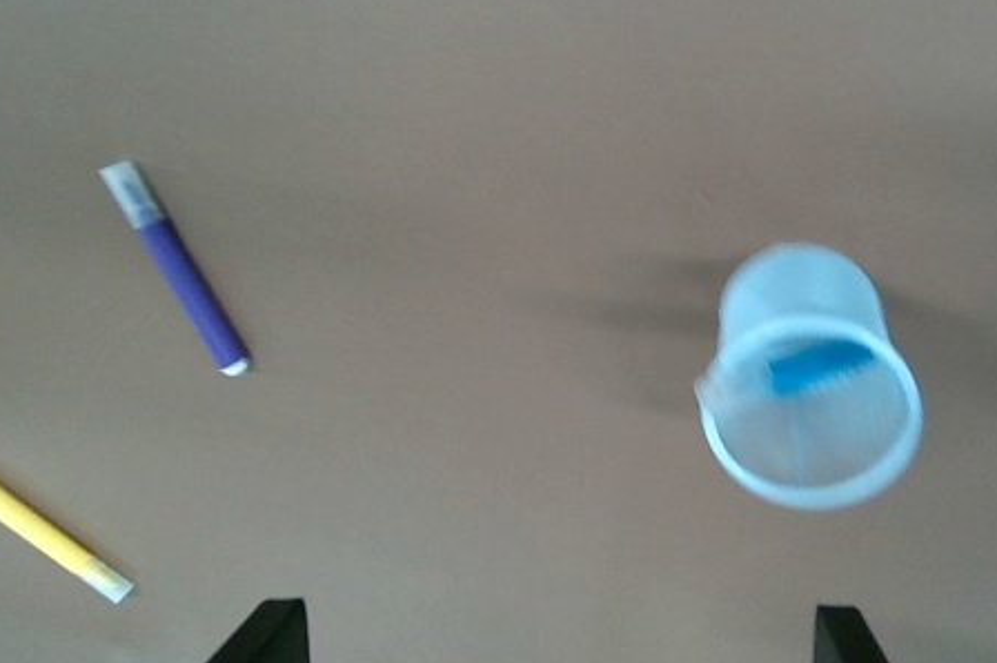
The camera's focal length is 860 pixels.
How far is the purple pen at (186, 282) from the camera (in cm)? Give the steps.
Actual size ≈ 13.2 cm
Edges: (116, 166), (241, 373)
Apparent size = √((241 − 116)² + (373 − 166)²) = 242 px
Distance from the camera = focal length × actual size / apparent size = 860 × 13.2 / 242 = 46.9 cm
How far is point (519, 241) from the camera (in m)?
0.452
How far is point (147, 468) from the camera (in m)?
0.556
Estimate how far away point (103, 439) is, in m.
0.552
